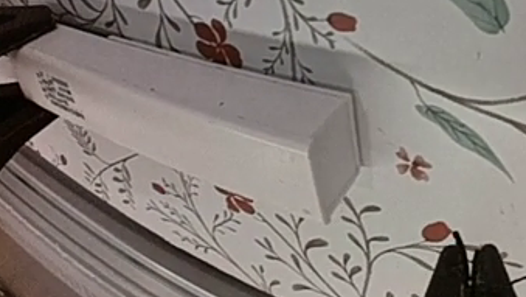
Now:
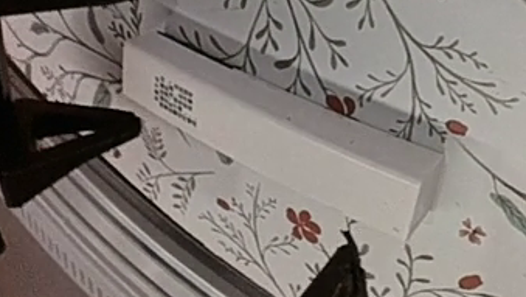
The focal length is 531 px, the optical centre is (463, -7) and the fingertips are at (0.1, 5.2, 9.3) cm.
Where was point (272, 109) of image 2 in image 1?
[135, 82]
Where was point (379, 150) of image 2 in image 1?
[248, 101]
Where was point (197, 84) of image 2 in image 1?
[68, 70]
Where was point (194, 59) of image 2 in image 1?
[64, 38]
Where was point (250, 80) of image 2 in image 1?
[114, 43]
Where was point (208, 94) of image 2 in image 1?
[80, 78]
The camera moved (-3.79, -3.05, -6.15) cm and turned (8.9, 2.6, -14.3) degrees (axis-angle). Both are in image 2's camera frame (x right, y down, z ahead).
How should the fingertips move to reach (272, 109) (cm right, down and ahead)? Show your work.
In image 1: (135, 82)
Lens distortion: too large to triangulate
Estimated depth: about 19.1 cm
Right of the camera: about -7.3 cm
Down from the camera: about 4.4 cm
Offset = (right, down, depth) - fingertips = (-7.3, 4.4, 19.1) - (0.1, 5.2, 9.3) = (-7.4, -0.8, 9.8) cm
Would the fingertips close on that exact spot? no
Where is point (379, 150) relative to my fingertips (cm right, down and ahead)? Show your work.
In image 1: (248, 101)
Lens distortion: large, but it has little effect on this depth
Corrected for the turn = (248, 101) rotated by (-8.9, -2.6, 14.3) degrees = (179, 129)
Shift in x = 179 - 379 = -200 px
Pixels from centre = 179 - 463 = -284 px
Depth = (focal length * move right - pixels from centre * move ahead) / shift = (531 * (-3.79) - (-284) * (-6.15)) / (-200) = (-2012.49 - 1746.6) / (-200) = -3759.09 / (-200) = 18.8 cm
Right of the camera: about -3.1 cm
Down from the camera: about 5.8 cm
Offset = (right, down, depth) - fingertips = (-3.1, 5.8, 18.8) - (0.1, 5.2, 9.3) = (-3.2, 0.6, 9.5) cm
Would the fingertips close on that exact spot? no
